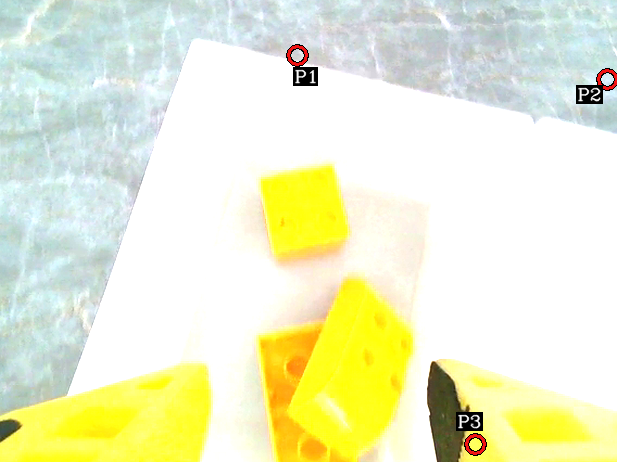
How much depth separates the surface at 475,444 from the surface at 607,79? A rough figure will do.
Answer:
17 cm
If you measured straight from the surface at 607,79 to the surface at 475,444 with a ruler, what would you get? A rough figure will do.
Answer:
25 cm
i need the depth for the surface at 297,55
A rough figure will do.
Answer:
23 cm
